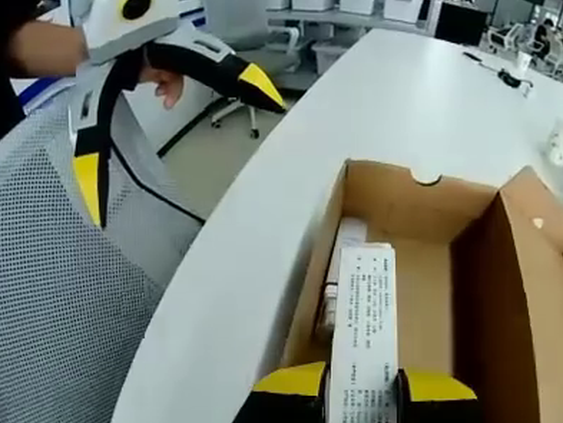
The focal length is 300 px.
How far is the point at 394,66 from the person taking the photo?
74.7 centimetres

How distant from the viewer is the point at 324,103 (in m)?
0.553

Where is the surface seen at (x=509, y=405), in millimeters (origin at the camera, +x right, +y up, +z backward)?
(138, -129, -125)

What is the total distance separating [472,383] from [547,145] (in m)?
0.533

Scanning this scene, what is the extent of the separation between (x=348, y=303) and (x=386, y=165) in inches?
6.79

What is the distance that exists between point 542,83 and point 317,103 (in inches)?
43.03

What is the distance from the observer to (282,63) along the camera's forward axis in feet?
6.088

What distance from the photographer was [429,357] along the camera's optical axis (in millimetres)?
213

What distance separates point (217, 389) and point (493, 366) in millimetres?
220

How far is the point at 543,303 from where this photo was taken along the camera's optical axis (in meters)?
0.157

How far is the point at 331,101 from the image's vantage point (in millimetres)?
565

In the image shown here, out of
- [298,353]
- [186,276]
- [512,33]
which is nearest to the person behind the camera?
[298,353]

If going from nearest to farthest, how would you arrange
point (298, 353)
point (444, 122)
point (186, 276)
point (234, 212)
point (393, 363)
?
point (393, 363) < point (298, 353) < point (186, 276) < point (234, 212) < point (444, 122)

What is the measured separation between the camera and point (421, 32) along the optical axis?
5.177ft

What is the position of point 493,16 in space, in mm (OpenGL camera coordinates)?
(3762, 4010, -3934)

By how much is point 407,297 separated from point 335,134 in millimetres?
298

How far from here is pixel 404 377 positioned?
0.091 m

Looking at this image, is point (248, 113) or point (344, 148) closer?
point (344, 148)

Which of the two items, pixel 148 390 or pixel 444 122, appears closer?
pixel 148 390

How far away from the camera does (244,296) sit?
0.278m

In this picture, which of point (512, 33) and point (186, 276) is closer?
point (186, 276)

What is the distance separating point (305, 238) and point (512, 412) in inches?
9.97

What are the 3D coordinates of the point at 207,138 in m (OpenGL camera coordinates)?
(-0.521, 0.485, -1.974)
